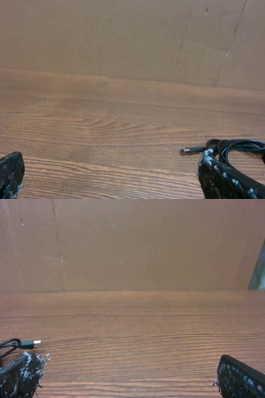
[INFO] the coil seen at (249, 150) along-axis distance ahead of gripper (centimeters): 19
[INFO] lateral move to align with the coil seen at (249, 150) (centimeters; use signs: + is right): +26
